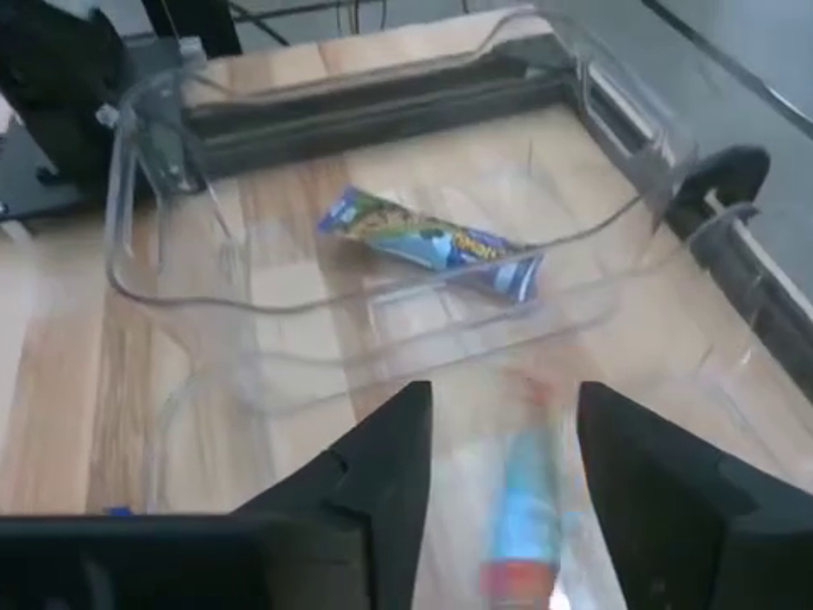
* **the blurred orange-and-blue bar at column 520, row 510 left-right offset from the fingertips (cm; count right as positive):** +2.0
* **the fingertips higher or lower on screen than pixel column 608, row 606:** higher
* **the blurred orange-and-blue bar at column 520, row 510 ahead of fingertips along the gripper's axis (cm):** 10.7
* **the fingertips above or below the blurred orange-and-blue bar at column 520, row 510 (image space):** above
